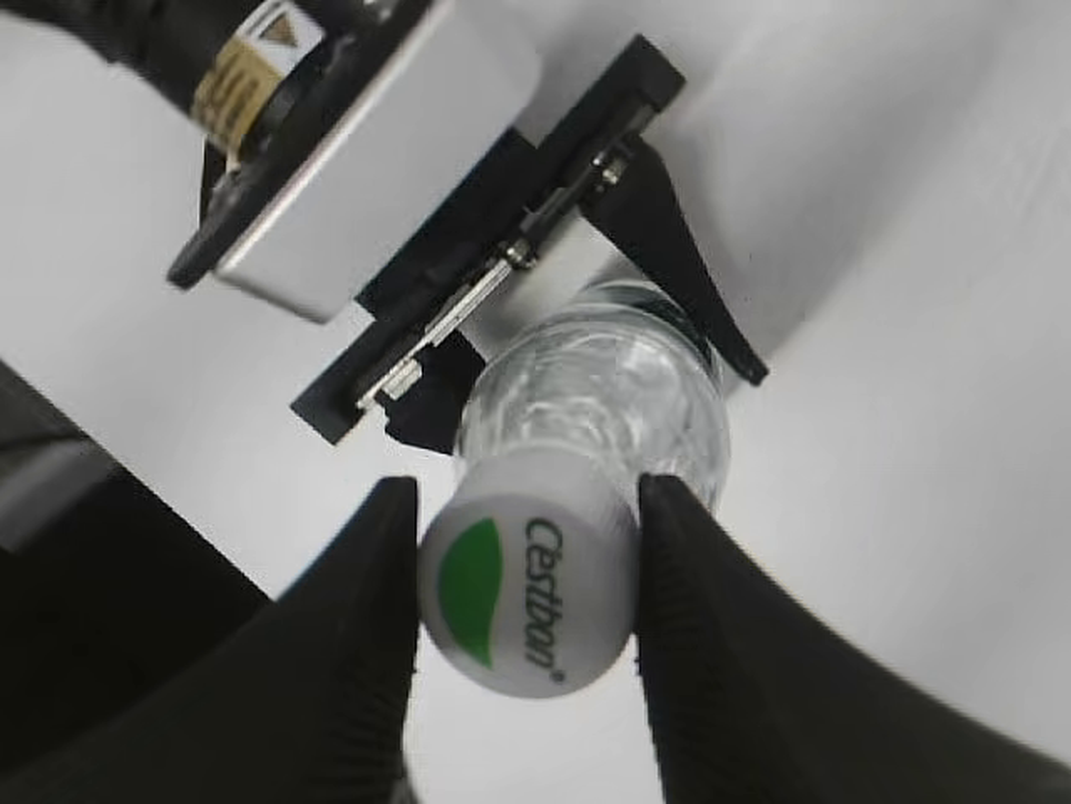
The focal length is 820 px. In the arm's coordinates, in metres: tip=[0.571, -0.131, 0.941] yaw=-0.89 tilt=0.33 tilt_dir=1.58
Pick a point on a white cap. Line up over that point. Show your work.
White cap: at (527, 602)
Going straight down, the gripper lands at: (531, 543)
Gap right in the image ≈ 0.004 m
Gap up in the image ≈ 0.000 m
Image right, in the arm's axes = (cos(yaw), sin(yaw)) = (cos(-0.89), sin(-0.89)) = (0.629, -0.777)
Image up, in the arm's axes = (-sin(yaw), cos(yaw)) = (0.777, 0.629)
Move = gap right × image right + gap up × image up = 0.004 × (0.629, -0.777) + 0.000 × (0.777, 0.629) = (0.003, -0.003) m
New position = tip + move = (0.571, -0.131) + (0.003, -0.003) = (0.574, -0.134) m
Distance to move = √(0.003² + (-0.003)²) = 0.004 m
Lined up to begin with (within 0.02 m)? 0.004 < 0.02, so yes
